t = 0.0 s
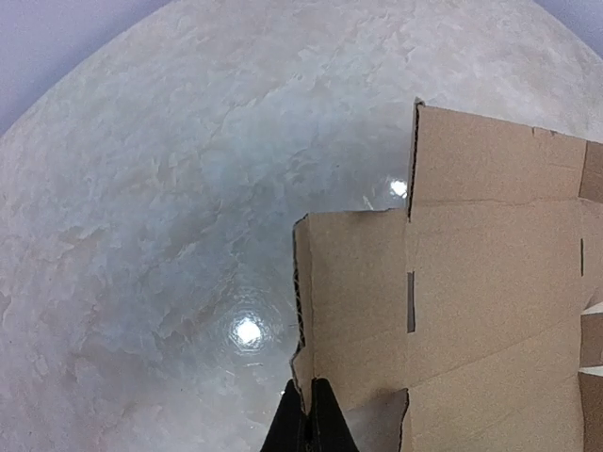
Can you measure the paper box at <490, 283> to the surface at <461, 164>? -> 3.0 in.
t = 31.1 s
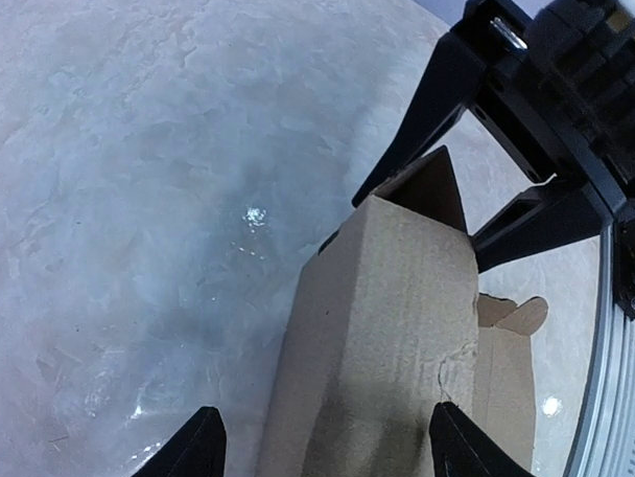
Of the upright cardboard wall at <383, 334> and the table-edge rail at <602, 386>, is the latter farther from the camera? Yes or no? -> Yes.
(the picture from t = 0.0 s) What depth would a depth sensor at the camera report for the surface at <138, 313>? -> 8.4 in.
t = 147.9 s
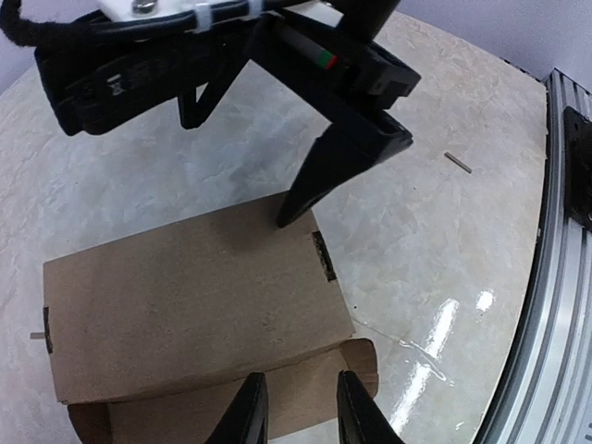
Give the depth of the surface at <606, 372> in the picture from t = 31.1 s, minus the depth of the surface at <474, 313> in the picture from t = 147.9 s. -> 2.1 in.
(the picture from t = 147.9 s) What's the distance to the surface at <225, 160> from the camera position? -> 10.7 in.
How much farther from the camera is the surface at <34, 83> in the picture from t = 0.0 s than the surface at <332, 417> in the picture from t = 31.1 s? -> 7.1 in.
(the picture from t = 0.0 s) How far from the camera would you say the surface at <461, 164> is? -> 6.6 in.
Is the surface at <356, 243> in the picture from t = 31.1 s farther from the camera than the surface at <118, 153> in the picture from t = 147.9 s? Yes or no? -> No.
